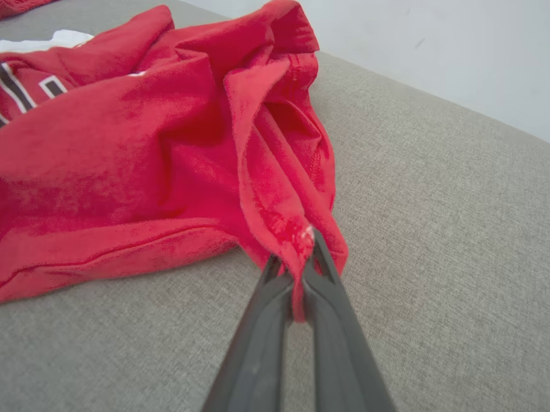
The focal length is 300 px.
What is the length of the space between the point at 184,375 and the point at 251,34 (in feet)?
0.60

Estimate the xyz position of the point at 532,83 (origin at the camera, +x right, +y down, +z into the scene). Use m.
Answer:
(0.356, -0.174, 0.381)

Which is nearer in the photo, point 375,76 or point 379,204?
point 379,204

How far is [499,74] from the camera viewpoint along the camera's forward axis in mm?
401

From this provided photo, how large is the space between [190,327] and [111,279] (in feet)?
0.17

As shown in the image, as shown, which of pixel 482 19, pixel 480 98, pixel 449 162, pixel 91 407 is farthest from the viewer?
pixel 480 98

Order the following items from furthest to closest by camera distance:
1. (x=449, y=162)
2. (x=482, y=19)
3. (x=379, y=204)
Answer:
(x=482, y=19)
(x=449, y=162)
(x=379, y=204)

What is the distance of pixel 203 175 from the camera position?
16.3cm

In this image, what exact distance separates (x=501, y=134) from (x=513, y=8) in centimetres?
24.3

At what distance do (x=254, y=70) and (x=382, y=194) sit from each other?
0.10 m

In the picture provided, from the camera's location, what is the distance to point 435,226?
16.5 cm

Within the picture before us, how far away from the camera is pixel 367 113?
0.25 m

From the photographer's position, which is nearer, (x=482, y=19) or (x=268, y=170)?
(x=268, y=170)

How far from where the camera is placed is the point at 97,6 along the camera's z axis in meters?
0.38

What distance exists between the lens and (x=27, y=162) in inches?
5.69

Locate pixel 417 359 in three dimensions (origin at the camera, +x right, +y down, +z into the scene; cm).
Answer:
(6.2, 6.7, 11.8)

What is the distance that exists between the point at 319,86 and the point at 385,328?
223 millimetres

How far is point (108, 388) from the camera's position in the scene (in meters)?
0.12

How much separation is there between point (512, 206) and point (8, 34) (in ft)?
1.50

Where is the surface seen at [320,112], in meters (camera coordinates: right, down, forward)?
(0.037, -0.074, 0.242)

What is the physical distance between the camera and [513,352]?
11.8 centimetres

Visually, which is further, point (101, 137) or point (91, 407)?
point (101, 137)

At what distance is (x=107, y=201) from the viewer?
0.15m
